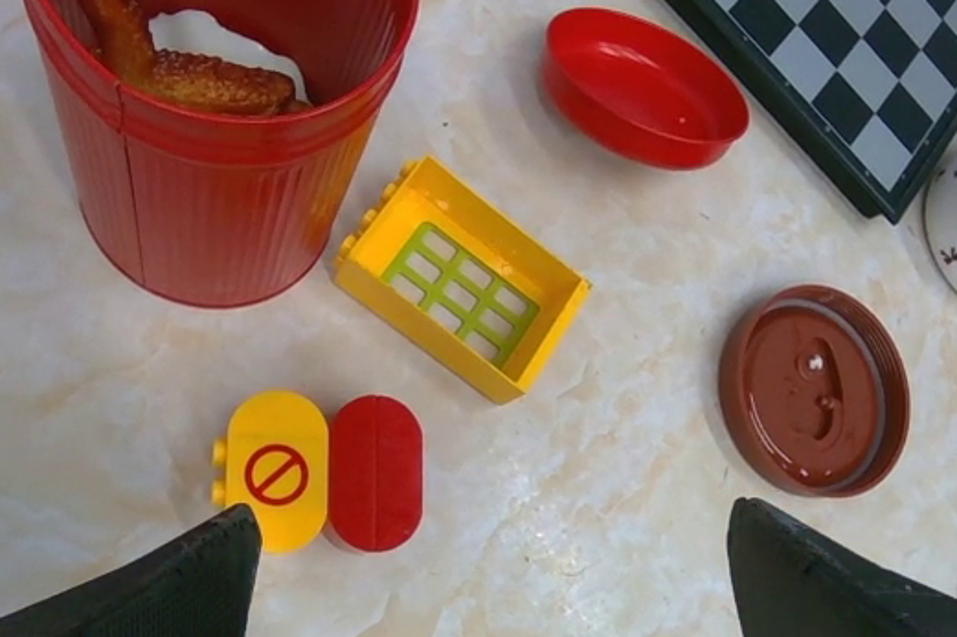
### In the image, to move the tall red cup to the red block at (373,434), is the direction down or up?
down

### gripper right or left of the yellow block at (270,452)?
right

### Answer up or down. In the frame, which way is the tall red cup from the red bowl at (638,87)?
down

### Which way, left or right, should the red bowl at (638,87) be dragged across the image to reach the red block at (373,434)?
left

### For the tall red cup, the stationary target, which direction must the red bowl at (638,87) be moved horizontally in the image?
left

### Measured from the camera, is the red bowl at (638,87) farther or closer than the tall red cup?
farther

